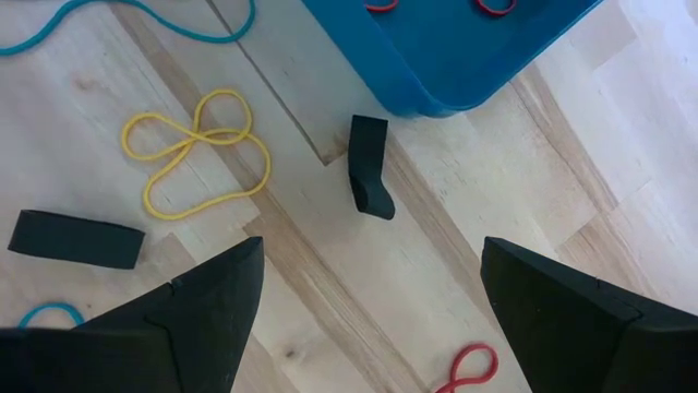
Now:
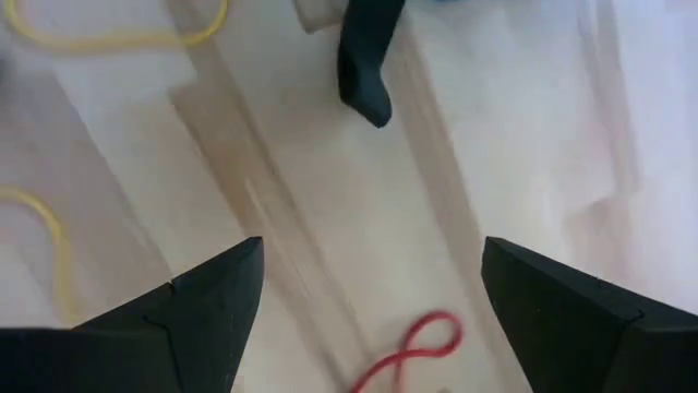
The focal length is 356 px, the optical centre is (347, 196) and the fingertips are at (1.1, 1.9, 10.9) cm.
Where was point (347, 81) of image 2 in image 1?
[358, 194]
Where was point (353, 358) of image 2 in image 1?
[412, 392]
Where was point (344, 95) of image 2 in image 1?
[359, 205]
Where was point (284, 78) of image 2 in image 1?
[316, 199]
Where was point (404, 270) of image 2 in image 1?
[435, 316]
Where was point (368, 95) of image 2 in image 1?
[374, 201]
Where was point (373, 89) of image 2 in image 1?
[377, 196]
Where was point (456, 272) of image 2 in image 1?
[479, 311]
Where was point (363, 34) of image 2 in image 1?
[362, 157]
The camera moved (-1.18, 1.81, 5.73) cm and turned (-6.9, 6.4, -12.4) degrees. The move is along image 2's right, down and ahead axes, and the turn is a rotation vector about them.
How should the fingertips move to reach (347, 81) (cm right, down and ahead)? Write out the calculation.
In image 1: (358, 194)
Lens distortion: small
Corrected for the turn = (358, 194) rotated by (6.9, -6.4, 12.4) degrees = (323, 149)
Parallax in y = 149 - 81 = 68 px
Pixels from centre = 149 - 196 = -47 px
Depth = (focal length * move down - pixels from centre * move ahead) / parallax = (356 * 1.81 - (-47) * 5.73) / 68 = (644.36 - (-269.31)) / 68 = 913.67 / 68 = 13.4 cm
Right of the camera = (x - centre x) * depth / focal length = (347 - 347) * 13.4 / 356 = 0.0 cm
Down from the camera = (y - centre y) * depth / focal length = (81 - 196) * 13.4 / 356 = -4.3 cm
From the fingertips = (right, down, depth) - fingertips = (0.0, -4.3, 13.4) - (1.1, 1.9, 10.9) = (-1.1, -6.2, 2.5) cm
Between the fingers? no
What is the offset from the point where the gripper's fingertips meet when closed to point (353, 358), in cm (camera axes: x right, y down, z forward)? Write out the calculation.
In image 1: (412, 392)
Lens distortion: small
Corrected for the turn = (412, 392) rotated by (6.9, -6.4, 12.4) degrees = (333, 343)
Parallax in x = 333 - 353 = -20 px
Pixels from centre = 333 - 347 = -14 px
Depth = (focal length * move right - pixels from centre * move ahead) / parallax = (356 * (-1.18) - (-14) * 5.73) / (-20) = (-420.08 - (-80.22)) / (-20) = -339.86 / (-20) = 17.0 cm
Right of the camera = (x - centre x) * depth / focal length = (353 - 347) * 17.0 / 356 = 0.3 cm
Down from the camera = (y - centre y) * depth / focal length = (358 - 196) * 17.0 / 356 = 7.7 cm
From the fingertips = (right, down, depth) - fingertips = (0.3, 7.7, 17.0) - (1.1, 1.9, 10.9) = (-0.8, 5.8, 6.1) cm
Between the fingers? no
